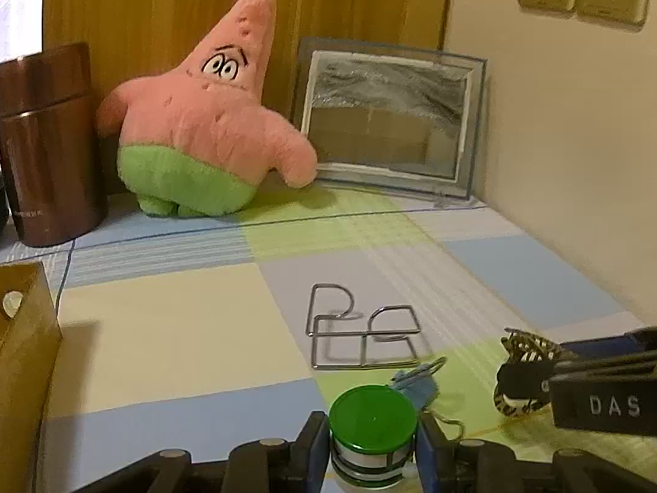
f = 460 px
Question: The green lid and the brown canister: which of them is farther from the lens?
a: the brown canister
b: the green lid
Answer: a

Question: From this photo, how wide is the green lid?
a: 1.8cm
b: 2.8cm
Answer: b

